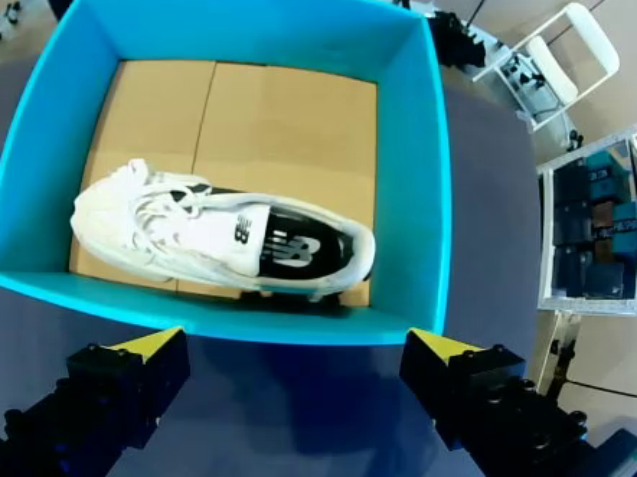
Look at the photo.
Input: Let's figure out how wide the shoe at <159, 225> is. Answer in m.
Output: approx. 0.070 m
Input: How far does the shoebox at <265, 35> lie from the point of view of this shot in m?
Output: approx. 0.292 m
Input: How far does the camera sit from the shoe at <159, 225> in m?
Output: approx. 0.225 m
